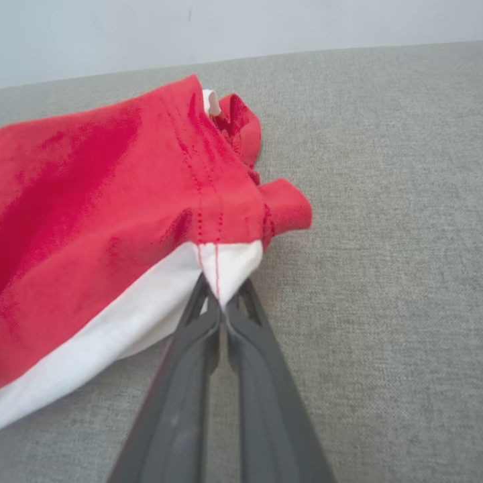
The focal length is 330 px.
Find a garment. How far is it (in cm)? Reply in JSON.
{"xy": [41, 242], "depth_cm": 11.5}
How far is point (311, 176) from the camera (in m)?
0.176
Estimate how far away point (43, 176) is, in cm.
11.6
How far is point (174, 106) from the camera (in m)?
0.127
